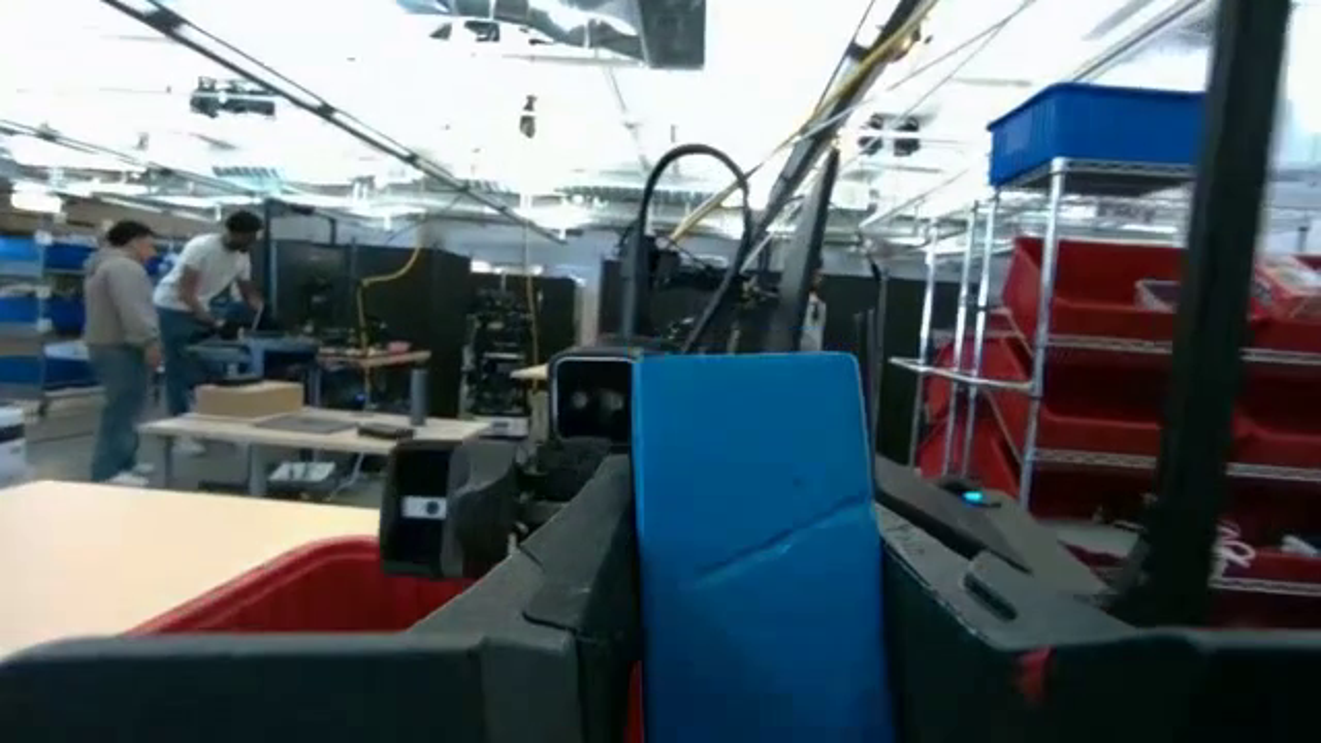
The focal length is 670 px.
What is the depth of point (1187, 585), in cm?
47.6
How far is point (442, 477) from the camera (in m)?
0.318
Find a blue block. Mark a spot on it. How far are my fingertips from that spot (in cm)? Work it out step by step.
Where the fingertips would meet: pixel (728, 494), depth ≈ 11.0 cm
Blue block: pixel (758, 539), depth ≈ 8.2 cm
Forward = object depth - fingertip depth = 8.2 - 11.0 = -2.8 cm
Right of the fingertips ≈ 0.1 cm
Down from the fingertips ≈ 0.1 cm
Total distance = sqrt(forward^2 + right^2 + down^2) = sqrt((-2.8)^2 + 0.1^2 + 0.1^2) = 2.8 cm
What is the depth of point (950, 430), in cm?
245.9
